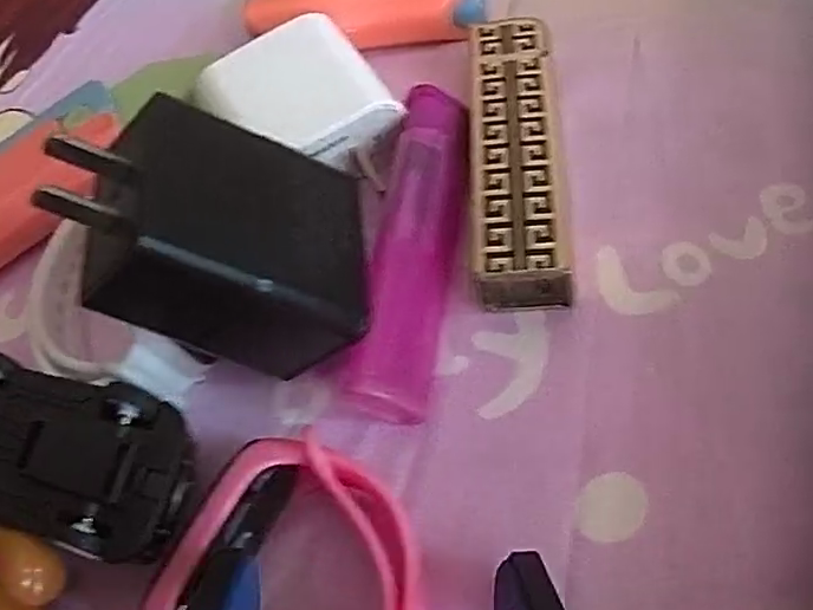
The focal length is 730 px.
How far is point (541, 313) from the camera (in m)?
0.150
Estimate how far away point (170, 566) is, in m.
0.130
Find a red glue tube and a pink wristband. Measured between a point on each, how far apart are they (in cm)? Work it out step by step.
Red glue tube: pixel (412, 261), depth ~ 14.9 cm
Pink wristband: pixel (372, 512), depth ~ 13.6 cm
Gap across the image ~ 5.0 cm
Depth gap = 14.9 - 13.6 = 1.3 cm
Total distance = sqrt(gap across the image**2 + depth gap**2) = sqrt(5.0**2 + 1.3**2) = 5.2 cm
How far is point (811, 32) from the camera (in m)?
0.162
